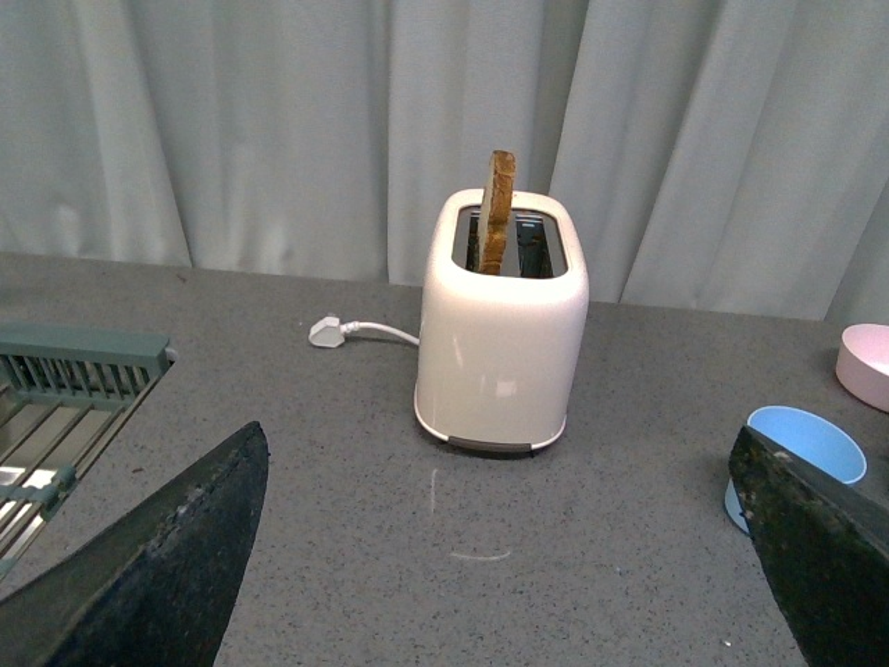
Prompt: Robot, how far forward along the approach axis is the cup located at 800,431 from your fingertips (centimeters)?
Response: About 26.0 cm, forward only.

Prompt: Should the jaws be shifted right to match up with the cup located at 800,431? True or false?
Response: true

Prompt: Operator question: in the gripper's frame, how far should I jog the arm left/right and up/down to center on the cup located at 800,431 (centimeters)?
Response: It's 27.1 cm to the right and 21.0 cm down.

